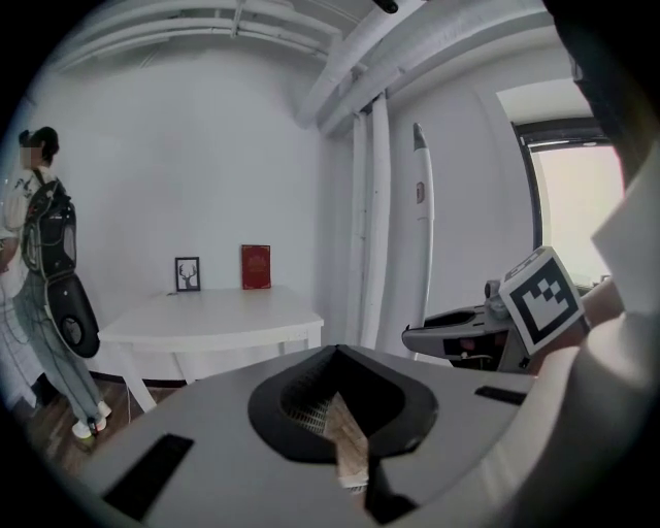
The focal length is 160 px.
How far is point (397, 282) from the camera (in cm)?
92.5
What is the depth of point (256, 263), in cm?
91.0
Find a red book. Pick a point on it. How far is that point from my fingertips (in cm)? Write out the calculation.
Where the fingertips would meet: pixel (343, 337), depth ≈ 11.0 cm
Red book: pixel (256, 267), depth ≈ 91.2 cm
Ahead = object depth − fingertip depth = 91.2 − 11.0 = 80.2 cm
Right of the fingertips ≈ -48.6 cm
Down from the fingertips ≈ -4.2 cm
Total distance = √(ahead² + right² + down²) = √(80.2² + (-48.6)² + (-4.2)²) = 93.9 cm
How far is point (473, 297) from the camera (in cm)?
53.1
